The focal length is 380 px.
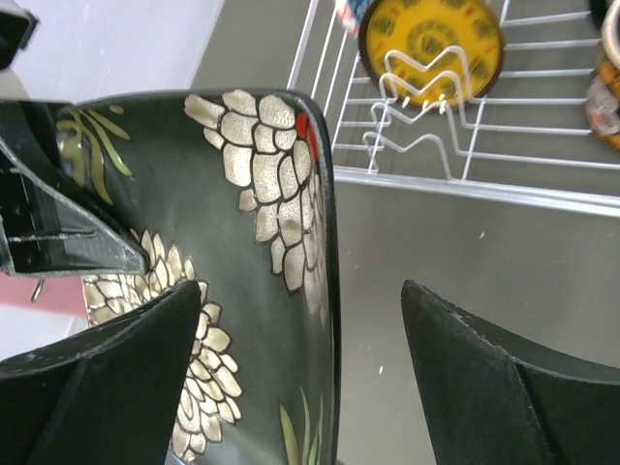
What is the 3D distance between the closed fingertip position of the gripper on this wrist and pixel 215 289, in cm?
5.4

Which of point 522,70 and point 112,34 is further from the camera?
point 112,34

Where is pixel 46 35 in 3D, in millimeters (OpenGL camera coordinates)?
(-417, 317, -594)

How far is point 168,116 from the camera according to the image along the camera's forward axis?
164mm

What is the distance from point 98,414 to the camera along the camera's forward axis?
0.250 ft

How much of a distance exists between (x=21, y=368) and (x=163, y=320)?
45mm

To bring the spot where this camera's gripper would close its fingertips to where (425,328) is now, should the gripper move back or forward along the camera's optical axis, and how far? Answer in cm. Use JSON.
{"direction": "back", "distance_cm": 2.8}

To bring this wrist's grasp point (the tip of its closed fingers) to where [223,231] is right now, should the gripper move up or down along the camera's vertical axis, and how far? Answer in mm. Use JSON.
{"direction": "up", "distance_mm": 22}

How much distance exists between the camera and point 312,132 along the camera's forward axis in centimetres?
12.9

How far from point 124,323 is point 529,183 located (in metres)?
0.40

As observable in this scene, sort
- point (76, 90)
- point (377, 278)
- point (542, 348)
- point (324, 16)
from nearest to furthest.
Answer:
point (542, 348)
point (377, 278)
point (324, 16)
point (76, 90)

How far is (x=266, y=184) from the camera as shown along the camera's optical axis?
0.483ft

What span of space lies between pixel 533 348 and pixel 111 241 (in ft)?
0.69

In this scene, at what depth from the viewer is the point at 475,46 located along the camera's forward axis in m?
0.36

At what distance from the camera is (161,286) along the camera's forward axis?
21.1cm

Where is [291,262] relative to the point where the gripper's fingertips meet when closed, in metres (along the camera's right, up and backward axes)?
(-0.004, 0.010, 0.000)

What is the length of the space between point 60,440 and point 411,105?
463mm

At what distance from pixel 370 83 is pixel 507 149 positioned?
19.9 centimetres

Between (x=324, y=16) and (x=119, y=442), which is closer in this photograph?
(x=119, y=442)

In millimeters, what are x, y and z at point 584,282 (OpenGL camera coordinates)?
(252, -43, -344)

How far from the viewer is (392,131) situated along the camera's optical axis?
0.47m

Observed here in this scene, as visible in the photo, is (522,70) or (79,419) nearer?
(79,419)

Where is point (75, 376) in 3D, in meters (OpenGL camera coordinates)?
(-0.043, -0.026, -0.068)

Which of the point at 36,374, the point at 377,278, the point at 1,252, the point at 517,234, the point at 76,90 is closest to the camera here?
the point at 36,374

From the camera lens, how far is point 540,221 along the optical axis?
37.1 centimetres

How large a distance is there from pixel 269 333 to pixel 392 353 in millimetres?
297

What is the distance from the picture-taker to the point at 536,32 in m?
0.40
